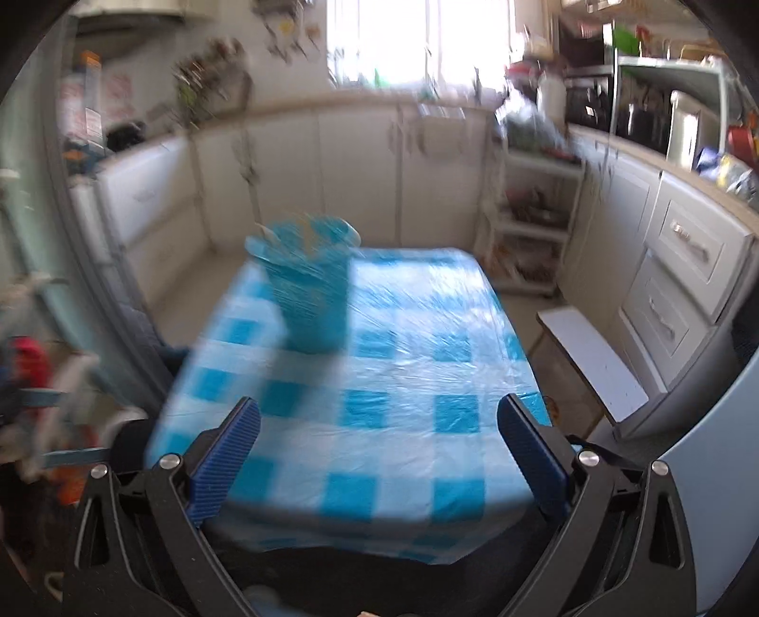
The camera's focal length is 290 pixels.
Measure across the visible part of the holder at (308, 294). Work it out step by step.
Physical size: about 18.2 cm
Edges: (293, 221), (344, 341)
Apparent size = sqrt((344 - 293)^2 + (341 - 221)^2) = 130 px
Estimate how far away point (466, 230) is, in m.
1.294
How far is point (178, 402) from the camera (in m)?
0.329
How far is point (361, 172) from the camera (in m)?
1.176
